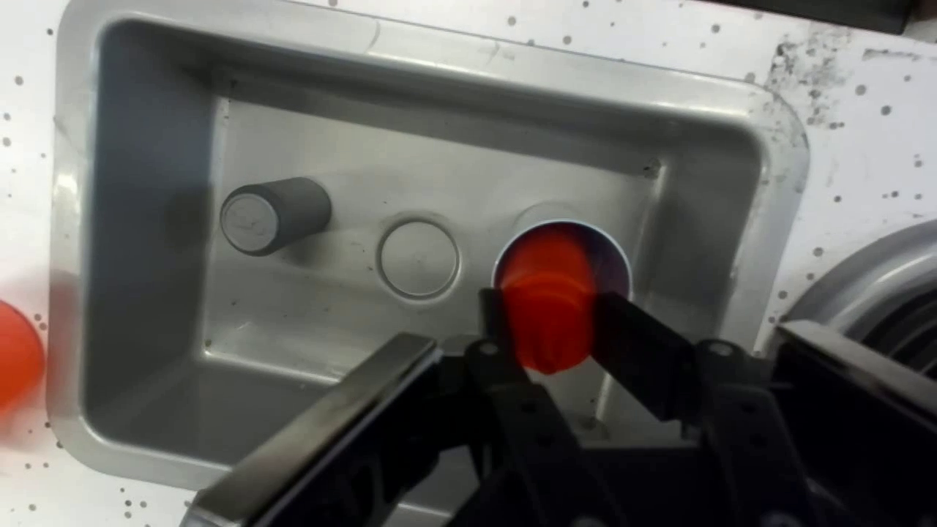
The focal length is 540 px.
Judging by eye, the grey cylinder at pixel (275, 216) is 20.4 cm from the camera.
Judging by eye, the sink at pixel (439, 52) is 17.5 cm from the camera.
Judging by eye, the squeeze bottle at pixel (548, 321) is 16.4 cm from the camera.
From the image, the width of the grey cylinder at pixel (275, 216) is estimated at 2.5 cm.
